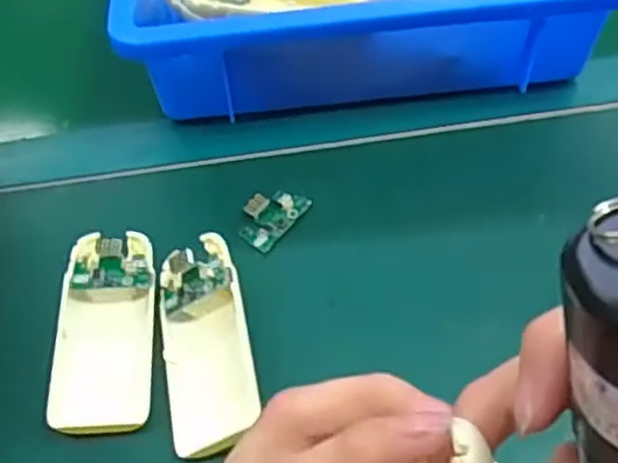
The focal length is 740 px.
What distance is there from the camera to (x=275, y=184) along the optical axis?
419 mm

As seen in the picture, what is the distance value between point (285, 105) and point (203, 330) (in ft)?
0.513

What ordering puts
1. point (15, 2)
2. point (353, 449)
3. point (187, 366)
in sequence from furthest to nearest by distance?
point (15, 2)
point (187, 366)
point (353, 449)

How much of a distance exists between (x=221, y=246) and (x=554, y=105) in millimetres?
234

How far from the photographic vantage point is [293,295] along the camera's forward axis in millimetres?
381

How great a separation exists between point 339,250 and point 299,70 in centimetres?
11.1

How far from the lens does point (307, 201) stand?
1.342 ft

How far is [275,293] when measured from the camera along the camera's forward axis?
38.0cm

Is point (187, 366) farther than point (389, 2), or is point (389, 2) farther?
point (389, 2)

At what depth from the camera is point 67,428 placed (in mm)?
329

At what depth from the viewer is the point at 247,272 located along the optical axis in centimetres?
38.4

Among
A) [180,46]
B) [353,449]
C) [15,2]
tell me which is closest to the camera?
[353,449]

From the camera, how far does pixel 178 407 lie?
34.0cm

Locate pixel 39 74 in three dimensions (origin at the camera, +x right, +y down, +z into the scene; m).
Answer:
(-0.532, -0.311, 1.426)

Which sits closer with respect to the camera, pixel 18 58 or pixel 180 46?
pixel 180 46

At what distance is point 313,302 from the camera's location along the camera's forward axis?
380 mm

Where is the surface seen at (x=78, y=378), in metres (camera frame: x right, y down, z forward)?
(-0.108, 0.069, 0.343)

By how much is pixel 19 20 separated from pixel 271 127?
3.459 ft

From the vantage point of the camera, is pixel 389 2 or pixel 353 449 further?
pixel 389 2

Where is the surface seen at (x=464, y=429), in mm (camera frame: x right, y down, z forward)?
(35, 45, 170)

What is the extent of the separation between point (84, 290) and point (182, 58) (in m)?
0.135

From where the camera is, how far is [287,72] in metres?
0.429

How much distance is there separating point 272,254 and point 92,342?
0.102m
